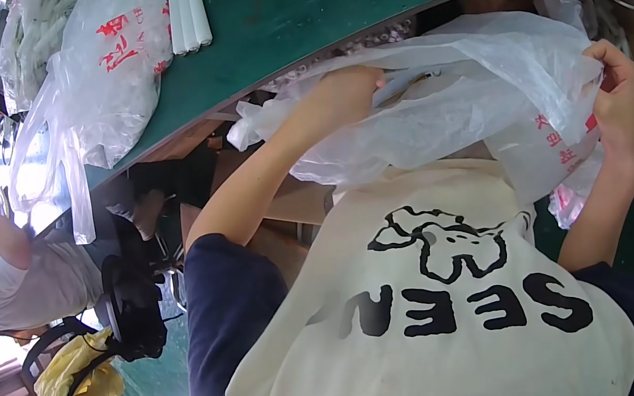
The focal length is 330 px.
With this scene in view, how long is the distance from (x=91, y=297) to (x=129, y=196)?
0.507 metres

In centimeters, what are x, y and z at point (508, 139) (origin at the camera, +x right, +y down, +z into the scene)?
(21.1, -5.9, 30.9)

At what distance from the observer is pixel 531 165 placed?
1.016 ft

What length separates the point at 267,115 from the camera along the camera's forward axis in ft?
1.082

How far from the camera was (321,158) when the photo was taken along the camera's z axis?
374mm

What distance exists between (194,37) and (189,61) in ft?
0.124

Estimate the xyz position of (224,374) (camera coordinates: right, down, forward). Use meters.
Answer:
(-0.065, 0.125, 0.197)

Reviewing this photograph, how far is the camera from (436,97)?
0.943ft

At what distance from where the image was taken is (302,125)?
31.3cm

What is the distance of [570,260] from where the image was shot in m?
0.298

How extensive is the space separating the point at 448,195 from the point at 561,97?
10.38 inches

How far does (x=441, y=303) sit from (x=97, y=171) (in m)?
0.528

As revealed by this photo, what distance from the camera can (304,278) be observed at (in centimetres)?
30.6

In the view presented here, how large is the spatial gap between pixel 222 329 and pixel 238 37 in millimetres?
309

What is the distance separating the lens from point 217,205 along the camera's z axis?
0.326 meters

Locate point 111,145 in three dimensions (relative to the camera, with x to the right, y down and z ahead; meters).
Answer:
(-0.298, -0.066, 0.396)

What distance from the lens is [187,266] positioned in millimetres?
310

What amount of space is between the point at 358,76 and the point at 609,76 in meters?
0.264
